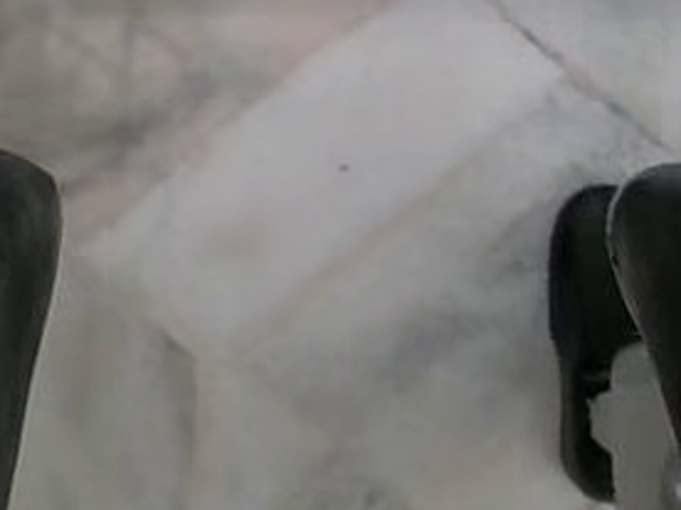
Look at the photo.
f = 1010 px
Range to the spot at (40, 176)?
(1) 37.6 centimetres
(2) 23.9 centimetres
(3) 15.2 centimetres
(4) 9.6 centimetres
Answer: 4
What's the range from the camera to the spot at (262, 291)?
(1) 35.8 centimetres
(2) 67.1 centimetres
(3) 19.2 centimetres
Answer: 2
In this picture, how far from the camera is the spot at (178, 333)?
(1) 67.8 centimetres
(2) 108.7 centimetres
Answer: 1
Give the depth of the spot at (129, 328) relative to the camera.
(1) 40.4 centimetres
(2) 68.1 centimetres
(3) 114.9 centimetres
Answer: 2
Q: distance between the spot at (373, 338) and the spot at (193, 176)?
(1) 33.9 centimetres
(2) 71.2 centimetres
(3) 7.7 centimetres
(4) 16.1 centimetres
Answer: 4
